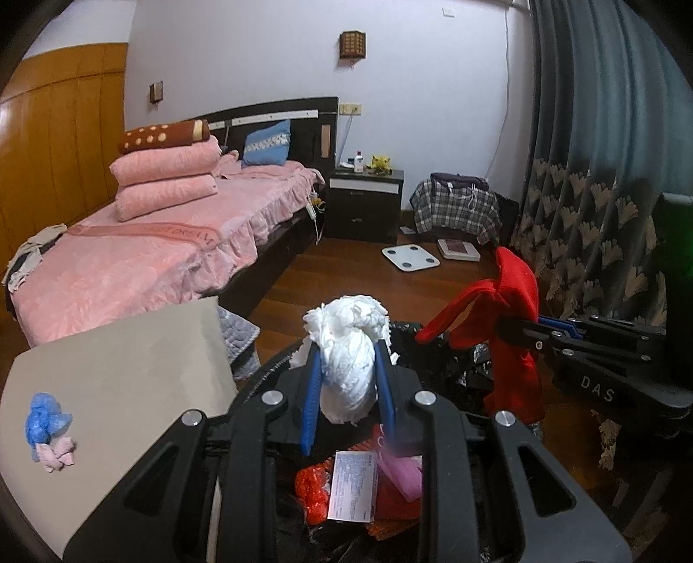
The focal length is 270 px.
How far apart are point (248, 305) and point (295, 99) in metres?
1.634

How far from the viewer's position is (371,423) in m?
0.354

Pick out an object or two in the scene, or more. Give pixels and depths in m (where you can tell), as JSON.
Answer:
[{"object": "red cloth", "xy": [516, 312], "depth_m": 0.148}, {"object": "dark nightstand", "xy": [364, 204], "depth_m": 1.689}, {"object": "printed label", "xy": [351, 485], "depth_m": 0.264}, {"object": "patterned curtain", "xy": [607, 195]}, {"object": "pink bed", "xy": [152, 251], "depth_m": 0.710}, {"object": "beige table", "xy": [130, 381], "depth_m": 0.261}]

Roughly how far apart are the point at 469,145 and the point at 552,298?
123.5 centimetres

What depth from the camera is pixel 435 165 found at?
5.862 ft

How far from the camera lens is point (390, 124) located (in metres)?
1.699

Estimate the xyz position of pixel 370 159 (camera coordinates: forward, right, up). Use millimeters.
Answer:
(1870, 166, 950)

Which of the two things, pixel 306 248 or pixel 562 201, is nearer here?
pixel 562 201

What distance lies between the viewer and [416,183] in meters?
1.890

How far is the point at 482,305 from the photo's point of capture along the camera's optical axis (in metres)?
0.161

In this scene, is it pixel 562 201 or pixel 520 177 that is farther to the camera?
pixel 520 177

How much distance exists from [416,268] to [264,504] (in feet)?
5.079

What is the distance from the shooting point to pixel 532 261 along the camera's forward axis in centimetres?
143.1

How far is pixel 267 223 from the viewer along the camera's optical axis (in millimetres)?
1228

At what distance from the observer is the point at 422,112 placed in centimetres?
160.4

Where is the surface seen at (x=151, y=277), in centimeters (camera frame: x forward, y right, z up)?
(61.1, -56.3, 2.0)

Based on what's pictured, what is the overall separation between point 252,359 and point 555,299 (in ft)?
4.826

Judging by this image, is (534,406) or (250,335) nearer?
(534,406)
